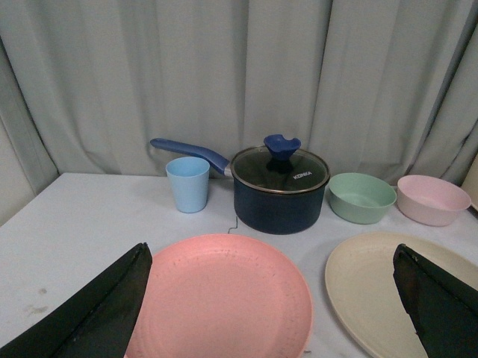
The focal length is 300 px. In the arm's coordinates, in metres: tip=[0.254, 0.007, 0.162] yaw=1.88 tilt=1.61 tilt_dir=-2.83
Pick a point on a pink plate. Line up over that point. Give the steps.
Pink plate: pixel (225, 294)
Where the gripper would land: below the image
Offset right in the image ≈ -0.018 m
Offset up in the image ≈ 0.201 m
Image right, in the arm's axes = (cos(yaw), sin(yaw)) = (cos(1.88), sin(1.88)) = (-0.304, 0.953)
Image up, in the arm's axes = (-sin(yaw), cos(yaw)) = (-0.953, -0.304)
Move = offset right * image right + offset up * image up = -0.018 * (-0.304, 0.953) + 0.201 * (-0.953, -0.304) = (-0.186, -0.078) m
Target = tip + move = (0.254, 0.007) + (-0.186, -0.078) = (0.068, -0.071) m
Length of the move = sqrt((-0.186)^2 + (-0.078)^2) = 0.202 m
Lined up before moving (within 0.02 m)? 0.202 >= 0.02, so no
